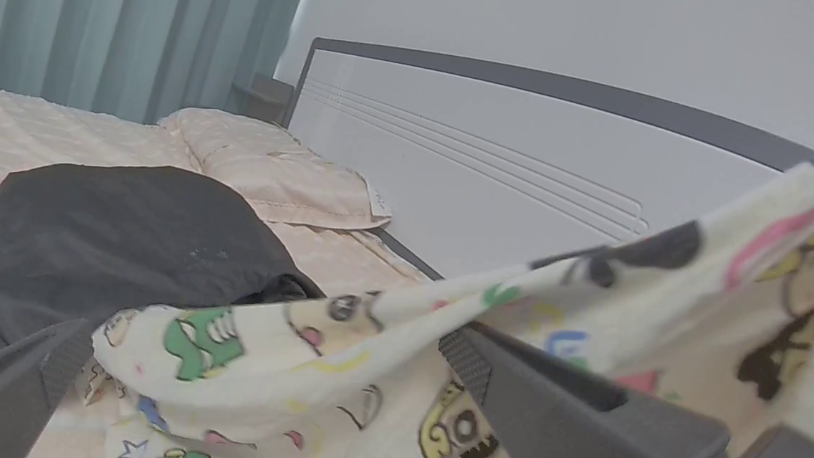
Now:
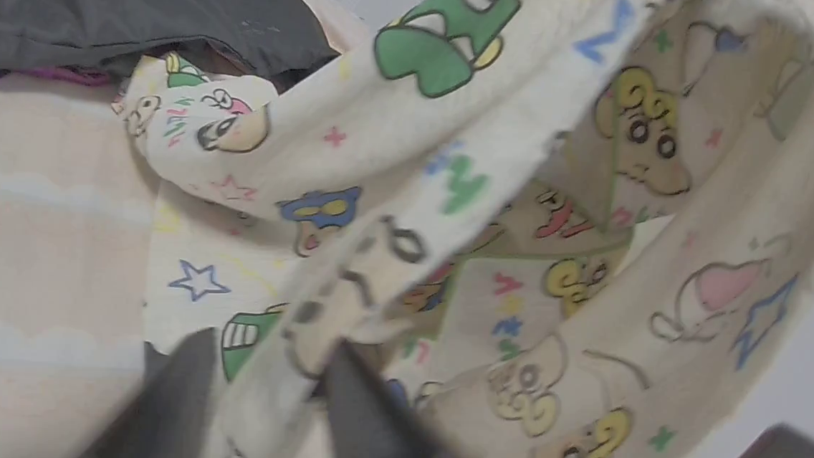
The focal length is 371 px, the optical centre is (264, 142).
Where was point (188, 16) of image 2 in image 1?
[117, 308]
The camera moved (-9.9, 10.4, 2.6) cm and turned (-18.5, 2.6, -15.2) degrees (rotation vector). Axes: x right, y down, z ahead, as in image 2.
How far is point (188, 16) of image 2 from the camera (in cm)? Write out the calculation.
In image 1: (117, 308)
Lens distortion: too large to triangulate
Depth ≈ 27.9 cm
